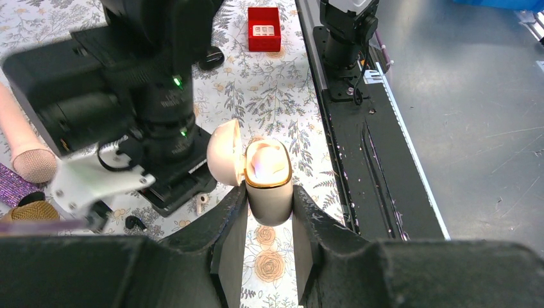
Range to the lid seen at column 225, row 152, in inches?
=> 4.7 in
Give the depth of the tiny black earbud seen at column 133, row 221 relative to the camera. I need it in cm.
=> 38.2 cm
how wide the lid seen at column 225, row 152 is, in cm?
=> 1.6 cm
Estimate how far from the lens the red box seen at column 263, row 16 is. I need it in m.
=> 0.579 m
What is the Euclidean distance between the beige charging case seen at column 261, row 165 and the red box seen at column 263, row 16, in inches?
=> 21.5 in
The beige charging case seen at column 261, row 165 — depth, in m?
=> 0.125 m
